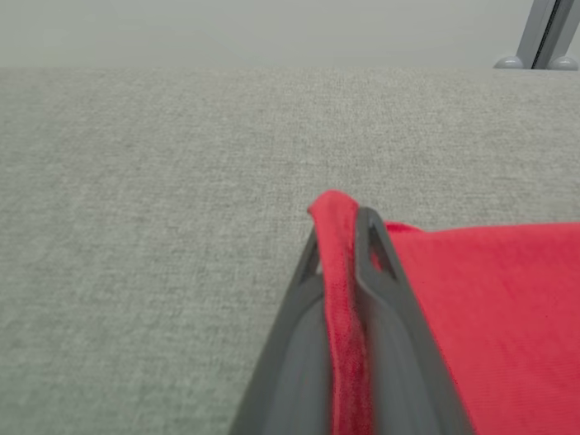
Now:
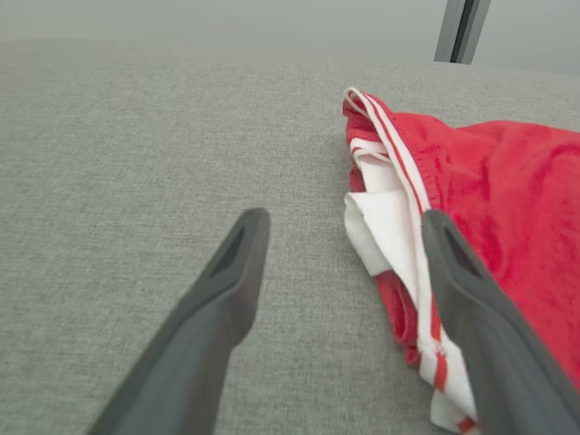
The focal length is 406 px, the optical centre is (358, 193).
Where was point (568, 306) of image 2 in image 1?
out of view
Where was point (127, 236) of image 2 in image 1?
out of view
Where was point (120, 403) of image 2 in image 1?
on the gripper
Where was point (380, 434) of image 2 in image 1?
out of view
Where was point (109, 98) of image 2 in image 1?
out of view
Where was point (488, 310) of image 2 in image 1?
on the gripper
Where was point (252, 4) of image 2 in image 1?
out of view
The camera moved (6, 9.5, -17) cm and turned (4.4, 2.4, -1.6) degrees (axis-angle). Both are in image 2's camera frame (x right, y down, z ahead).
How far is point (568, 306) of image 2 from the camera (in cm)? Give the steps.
Same point in image 1: out of view, so can't triangulate
Depth by eye ~ 15.1 cm
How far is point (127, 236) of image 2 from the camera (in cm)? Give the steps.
Same point in image 1: out of view, so can't triangulate
Depth by eye ~ 18.2 cm
